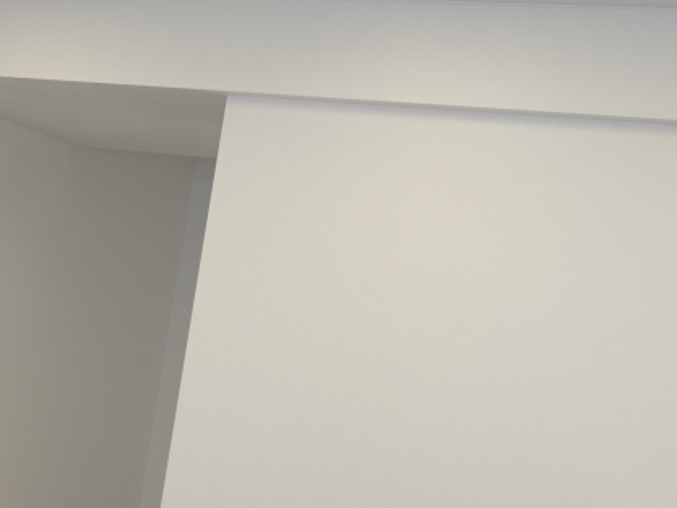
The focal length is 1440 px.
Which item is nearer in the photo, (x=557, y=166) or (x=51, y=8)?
(x=557, y=166)

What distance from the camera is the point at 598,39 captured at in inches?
226

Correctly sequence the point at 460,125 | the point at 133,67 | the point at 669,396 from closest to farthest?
the point at 669,396
the point at 460,125
the point at 133,67

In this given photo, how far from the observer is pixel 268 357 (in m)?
6.14

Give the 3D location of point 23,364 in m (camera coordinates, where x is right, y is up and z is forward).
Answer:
(-1.90, -0.67, 8.52)

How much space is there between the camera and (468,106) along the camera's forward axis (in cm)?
590

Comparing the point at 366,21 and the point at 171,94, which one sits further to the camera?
the point at 171,94

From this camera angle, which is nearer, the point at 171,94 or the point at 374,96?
the point at 374,96

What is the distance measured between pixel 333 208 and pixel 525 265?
2.83 feet

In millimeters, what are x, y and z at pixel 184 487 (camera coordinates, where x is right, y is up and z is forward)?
(-671, -1018, 6201)

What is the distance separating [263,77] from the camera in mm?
6246

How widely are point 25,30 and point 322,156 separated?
1.64 meters

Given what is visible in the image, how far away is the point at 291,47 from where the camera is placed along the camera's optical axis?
6.21 m

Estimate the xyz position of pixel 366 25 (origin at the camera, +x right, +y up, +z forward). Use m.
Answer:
(0.11, 0.96, 6.11)

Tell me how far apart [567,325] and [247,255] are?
1418mm

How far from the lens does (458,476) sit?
5.78m

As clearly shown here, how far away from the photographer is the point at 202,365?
625 centimetres

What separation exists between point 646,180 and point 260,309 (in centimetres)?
168

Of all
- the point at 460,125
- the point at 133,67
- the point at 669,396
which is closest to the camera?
the point at 669,396

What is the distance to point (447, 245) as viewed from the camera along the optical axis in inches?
234

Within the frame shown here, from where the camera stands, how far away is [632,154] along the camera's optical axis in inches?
225

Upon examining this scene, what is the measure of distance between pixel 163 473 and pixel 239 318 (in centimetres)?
412

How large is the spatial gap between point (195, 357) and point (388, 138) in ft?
4.16
